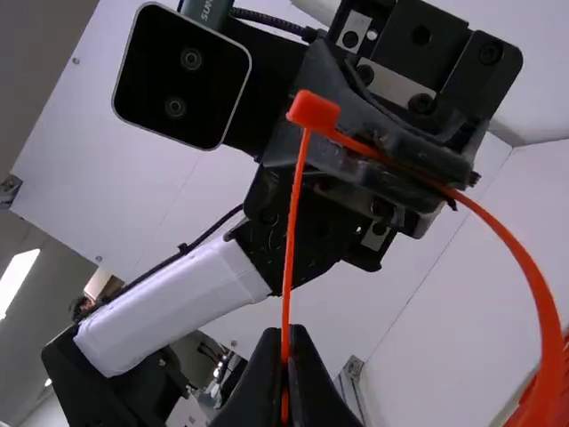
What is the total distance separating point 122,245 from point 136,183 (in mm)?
157

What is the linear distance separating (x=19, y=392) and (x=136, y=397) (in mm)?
3724

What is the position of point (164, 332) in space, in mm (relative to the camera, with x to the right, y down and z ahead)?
(-94, 89, 271)

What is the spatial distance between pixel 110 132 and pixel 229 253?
729 millimetres

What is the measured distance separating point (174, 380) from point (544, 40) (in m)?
0.665

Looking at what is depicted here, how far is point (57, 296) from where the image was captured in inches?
116.00

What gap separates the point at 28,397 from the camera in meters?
3.011

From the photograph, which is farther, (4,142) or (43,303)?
(43,303)

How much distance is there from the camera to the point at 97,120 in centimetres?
81.8

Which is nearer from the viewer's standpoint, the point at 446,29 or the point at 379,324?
the point at 446,29

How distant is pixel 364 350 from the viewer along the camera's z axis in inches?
33.57

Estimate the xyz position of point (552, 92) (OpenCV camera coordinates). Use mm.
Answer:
(457, -213, 591)

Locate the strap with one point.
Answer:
[291,258]

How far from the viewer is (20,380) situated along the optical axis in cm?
299.0

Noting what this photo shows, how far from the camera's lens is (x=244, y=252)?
0.234 meters

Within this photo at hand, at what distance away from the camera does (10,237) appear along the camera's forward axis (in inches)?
93.15

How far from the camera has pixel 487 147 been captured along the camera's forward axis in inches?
31.54

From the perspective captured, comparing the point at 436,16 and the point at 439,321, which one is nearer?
the point at 436,16
